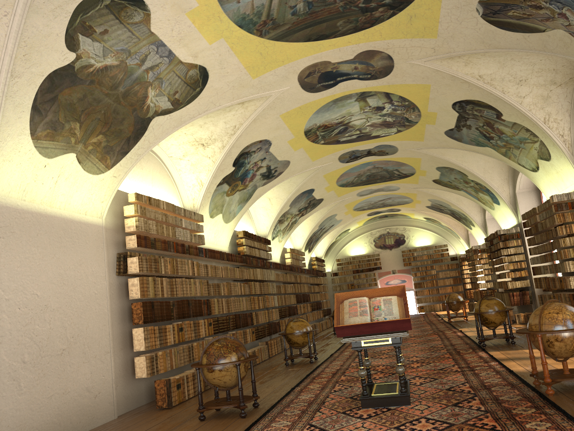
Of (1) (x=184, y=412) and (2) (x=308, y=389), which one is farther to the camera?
(2) (x=308, y=389)

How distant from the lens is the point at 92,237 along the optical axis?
1037cm

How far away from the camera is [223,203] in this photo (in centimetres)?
1672

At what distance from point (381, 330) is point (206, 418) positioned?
3678 millimetres

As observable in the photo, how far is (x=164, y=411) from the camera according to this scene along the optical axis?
34.1 ft

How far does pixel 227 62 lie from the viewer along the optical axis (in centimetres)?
1066

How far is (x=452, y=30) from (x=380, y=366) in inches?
321

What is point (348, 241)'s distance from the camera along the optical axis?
39647 mm

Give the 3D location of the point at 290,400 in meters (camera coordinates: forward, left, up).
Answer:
(9.76, -0.07, -3.43)

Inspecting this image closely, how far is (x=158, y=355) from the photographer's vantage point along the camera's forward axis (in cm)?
1120

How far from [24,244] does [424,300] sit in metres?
32.5

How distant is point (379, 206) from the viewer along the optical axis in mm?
32975

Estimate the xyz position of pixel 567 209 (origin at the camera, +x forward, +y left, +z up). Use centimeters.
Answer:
(1270, -717, 42)

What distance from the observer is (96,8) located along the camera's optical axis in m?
7.65

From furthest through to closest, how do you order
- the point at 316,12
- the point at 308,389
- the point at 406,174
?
the point at 406,174 → the point at 308,389 → the point at 316,12

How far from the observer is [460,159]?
20008mm

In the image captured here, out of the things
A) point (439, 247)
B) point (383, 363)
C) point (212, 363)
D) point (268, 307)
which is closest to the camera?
point (212, 363)

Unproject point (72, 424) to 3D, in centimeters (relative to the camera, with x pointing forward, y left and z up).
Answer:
(893, 385, -357)

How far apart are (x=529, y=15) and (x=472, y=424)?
23.8 feet

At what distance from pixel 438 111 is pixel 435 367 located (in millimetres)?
7797

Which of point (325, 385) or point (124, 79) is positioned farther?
point (325, 385)

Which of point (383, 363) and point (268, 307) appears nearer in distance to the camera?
point (383, 363)

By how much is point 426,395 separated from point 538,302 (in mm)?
13362
